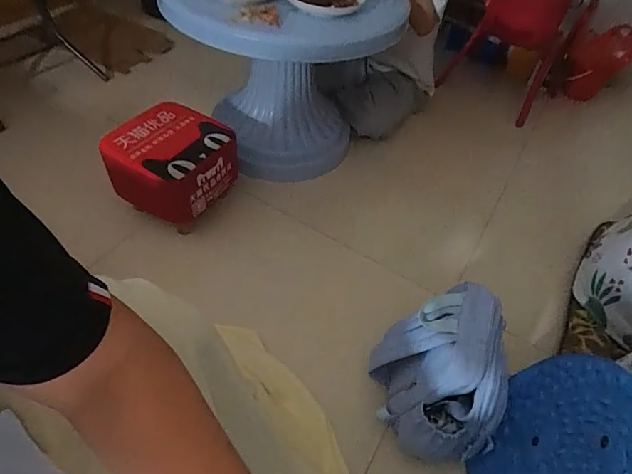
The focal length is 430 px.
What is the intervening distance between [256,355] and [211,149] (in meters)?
0.518

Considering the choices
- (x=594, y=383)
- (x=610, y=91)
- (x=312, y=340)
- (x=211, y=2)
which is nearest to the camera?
(x=594, y=383)

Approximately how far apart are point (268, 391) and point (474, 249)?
1089mm

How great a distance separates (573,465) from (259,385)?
1.884ft

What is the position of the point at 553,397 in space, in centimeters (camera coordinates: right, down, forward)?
(42.9, 29.0, 76.9)

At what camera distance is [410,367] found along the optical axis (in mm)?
806

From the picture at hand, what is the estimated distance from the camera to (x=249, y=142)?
1.304m

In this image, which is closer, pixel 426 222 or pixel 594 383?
pixel 594 383

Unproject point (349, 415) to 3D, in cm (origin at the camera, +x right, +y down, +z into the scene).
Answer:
(8.8, 46.7, 111.5)

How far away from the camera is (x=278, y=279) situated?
131.6 cm

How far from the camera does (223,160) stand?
1078 mm

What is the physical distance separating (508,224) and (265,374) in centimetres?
112.3

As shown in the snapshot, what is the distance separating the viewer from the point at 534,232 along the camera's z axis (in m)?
1.570

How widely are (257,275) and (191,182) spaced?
46.2 centimetres

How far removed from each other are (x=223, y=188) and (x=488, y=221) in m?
1.003

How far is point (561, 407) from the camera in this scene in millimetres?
734

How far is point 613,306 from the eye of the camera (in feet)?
3.299

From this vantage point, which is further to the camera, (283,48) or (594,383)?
(283,48)

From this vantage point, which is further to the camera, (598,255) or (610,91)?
(610,91)

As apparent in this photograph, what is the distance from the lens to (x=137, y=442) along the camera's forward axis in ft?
0.963

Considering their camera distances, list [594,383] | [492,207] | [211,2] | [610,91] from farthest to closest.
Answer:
[610,91]
[492,207]
[211,2]
[594,383]

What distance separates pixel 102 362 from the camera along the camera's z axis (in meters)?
0.295

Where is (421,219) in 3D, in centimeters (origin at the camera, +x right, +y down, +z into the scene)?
(42.0, -6.9, 169.3)
